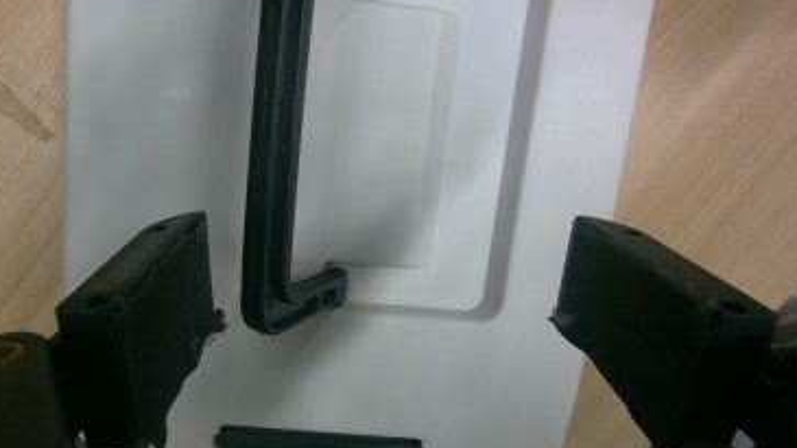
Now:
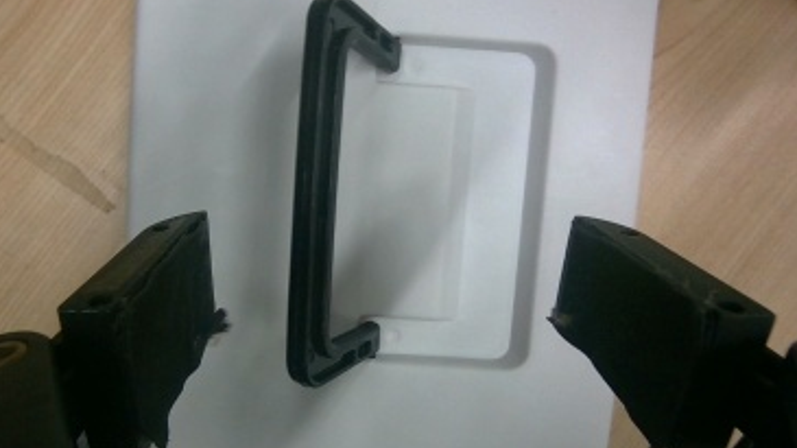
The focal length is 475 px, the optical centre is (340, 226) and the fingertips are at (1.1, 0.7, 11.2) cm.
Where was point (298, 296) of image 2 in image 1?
[254, 235]
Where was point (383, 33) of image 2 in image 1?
out of view
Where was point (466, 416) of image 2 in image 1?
[434, 368]
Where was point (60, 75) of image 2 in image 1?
out of view
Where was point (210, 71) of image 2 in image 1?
out of view
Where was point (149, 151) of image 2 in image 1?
[88, 77]
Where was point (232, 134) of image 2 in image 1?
[185, 53]
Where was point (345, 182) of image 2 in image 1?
[311, 115]
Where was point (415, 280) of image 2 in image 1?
[387, 226]
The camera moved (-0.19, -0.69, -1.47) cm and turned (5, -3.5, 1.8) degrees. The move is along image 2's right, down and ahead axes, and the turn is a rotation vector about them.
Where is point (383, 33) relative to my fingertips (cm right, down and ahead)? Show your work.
Same point in image 1: out of view, so can't triangulate
Estimated depth ≈ 14.9 cm
Right of the camera = (x − centre x) × depth / focal length = (383 − 340) × 14.9 / 475 = 1.3 cm
Down from the camera = (y − centre y) × depth / focal length = (33 − 226) × 14.9 / 475 = -6.1 cm
From the fingertips = (right, down, depth) − fingertips = (1.3, -6.1, 14.9) − (1.1, 0.7, 11.2) = (0.2, -6.8, 3.7) cm
Between the fingers? no
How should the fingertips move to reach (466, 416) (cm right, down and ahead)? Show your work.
Same point in image 1: (434, 368)
Lens distortion: small
Corrected for the turn = (434, 368) rotated by (-5, 3.5, -1.8) degrees = (473, 413)
Parallax in x = 473 − 466 = 7 px, too small to triangulate
Estimated depth ≈ 16.9 cm
Right of the camera = (x − centre x) × depth / focal length = (466 − 340) × 16.9 / 475 = 4.5 cm
Down from the camera = (y − centre y) × depth / focal length = (416 − 226) × 16.9 / 475 = 6.8 cm
From the fingertips = (right, down, depth) − fingertips = (4.5, 6.8, 16.9) − (1.1, 0.7, 11.2) = (3.4, 6.1, 5.7) cm
Between the fingers? no
